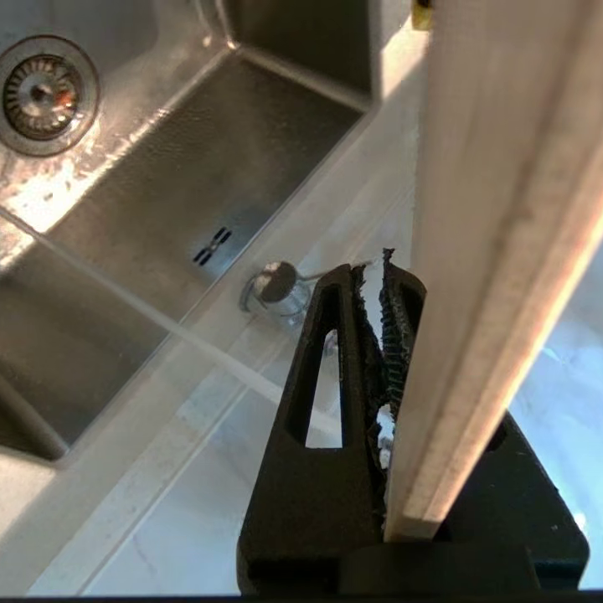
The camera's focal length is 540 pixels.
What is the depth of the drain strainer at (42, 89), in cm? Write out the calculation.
Physical size ≈ 11.2 cm
Opposite edges: (42, 36), (42, 155)
Size in pixels = 155 − 36 = 119 px
Distance from the camera = focal length × physical size ÷ size in pixels = 540 × 11.2 ÷ 119 = 50.8 cm
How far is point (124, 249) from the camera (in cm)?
57.6
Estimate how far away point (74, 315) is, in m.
0.548
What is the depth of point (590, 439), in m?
0.548
